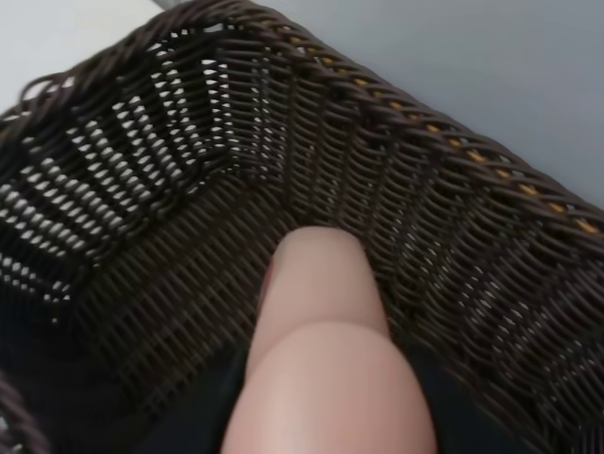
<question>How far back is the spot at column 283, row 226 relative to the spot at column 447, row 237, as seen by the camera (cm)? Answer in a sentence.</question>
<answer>Measured from the camera, the spot at column 283, row 226 sits behind the spot at column 447, row 237 by 6.6 cm.</answer>
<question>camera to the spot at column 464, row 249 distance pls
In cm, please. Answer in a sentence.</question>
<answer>The spot at column 464, row 249 has a depth from the camera of 24.4 cm.</answer>
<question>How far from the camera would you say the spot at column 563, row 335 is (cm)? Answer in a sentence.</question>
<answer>The distance from the camera to the spot at column 563, row 335 is 22.7 cm.</answer>
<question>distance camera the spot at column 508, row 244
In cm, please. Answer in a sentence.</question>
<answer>The distance between the lens and the spot at column 508, row 244 is 22.4 cm.</answer>
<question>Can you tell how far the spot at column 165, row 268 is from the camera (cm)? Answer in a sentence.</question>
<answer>From the viewpoint of this photo, the spot at column 165, row 268 is 30.5 cm away.</answer>
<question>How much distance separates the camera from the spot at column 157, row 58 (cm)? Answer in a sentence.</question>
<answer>Looking through the camera, the spot at column 157, row 58 is about 27.6 cm away.</answer>
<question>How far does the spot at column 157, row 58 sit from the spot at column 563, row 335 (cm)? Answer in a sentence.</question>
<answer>distance from the spot at column 563, row 335 to the spot at column 157, row 58 is roughly 21.7 cm</answer>
